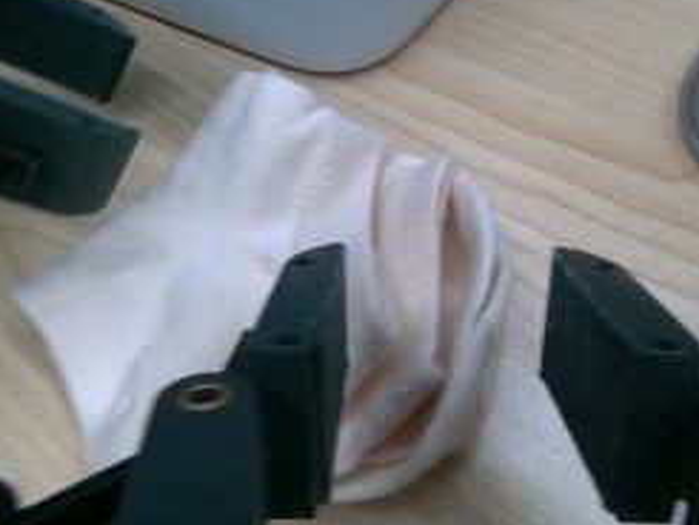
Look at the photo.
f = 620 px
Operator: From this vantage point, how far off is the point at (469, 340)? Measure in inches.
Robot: approximately 4.2 inches
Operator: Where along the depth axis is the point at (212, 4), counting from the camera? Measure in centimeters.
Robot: approximately 19.5 centimeters
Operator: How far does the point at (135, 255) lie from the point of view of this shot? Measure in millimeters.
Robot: approximately 152 millimeters
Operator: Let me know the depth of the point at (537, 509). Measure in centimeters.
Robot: approximately 12.0 centimeters
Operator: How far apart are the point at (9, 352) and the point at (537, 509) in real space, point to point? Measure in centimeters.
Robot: approximately 12.6 centimeters
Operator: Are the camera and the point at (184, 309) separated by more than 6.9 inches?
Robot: no
